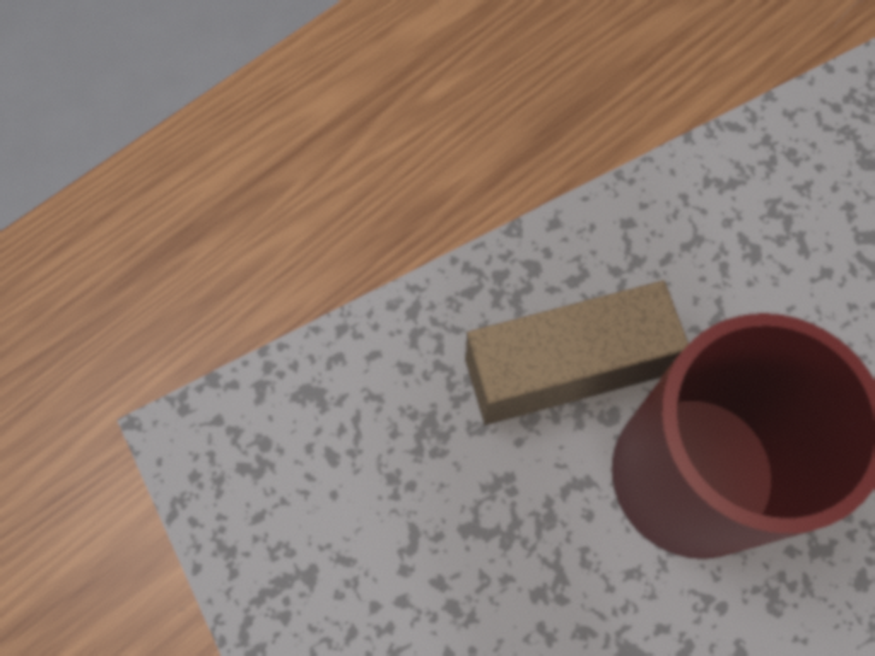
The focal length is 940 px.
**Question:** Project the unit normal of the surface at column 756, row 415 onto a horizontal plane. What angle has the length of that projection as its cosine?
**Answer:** 1°.

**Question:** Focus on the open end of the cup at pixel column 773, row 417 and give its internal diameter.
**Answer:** 0.07 metres.

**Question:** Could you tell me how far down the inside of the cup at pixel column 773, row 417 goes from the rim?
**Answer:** 0.10 metres.

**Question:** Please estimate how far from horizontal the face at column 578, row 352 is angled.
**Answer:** 0°.

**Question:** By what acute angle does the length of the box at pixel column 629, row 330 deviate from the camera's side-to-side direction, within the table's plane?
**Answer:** 15°.

